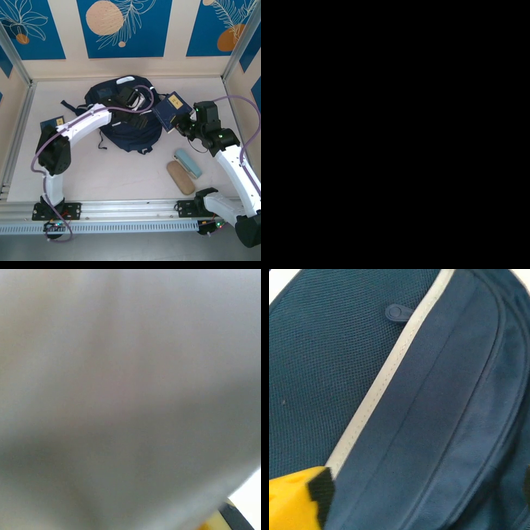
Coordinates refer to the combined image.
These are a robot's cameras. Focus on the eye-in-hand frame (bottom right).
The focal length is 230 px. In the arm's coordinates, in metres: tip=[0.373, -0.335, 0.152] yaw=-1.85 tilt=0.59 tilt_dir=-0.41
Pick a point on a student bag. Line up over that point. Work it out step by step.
Student bag: at (430, 398)
Spot straight below the gripper: (420, 458)
Offset right in the image ≈ 0.008 m
Offset up in the image ≈ 0.039 m
Image right, in the arm's axes = (cos(yaw), sin(yaw)) = (cos(-1.85), sin(-1.85)) = (-0.276, -0.961)
Image up, in the arm's axes = (-sin(yaw), cos(yaw)) = (0.961, -0.276)
Move = offset right × image right + offset up × image up = 0.008 × (-0.276, -0.961) + 0.039 × (0.961, -0.276) = (0.035, -0.018) m
New position = tip + move = (0.373, -0.335) + (0.035, -0.018) = (0.408, -0.353) m
Length of the move = √(0.035² + (-0.018)²) = 0.039 m
Lined up already (within 0.02 m)? 0.039 ≥ 0.02, so no
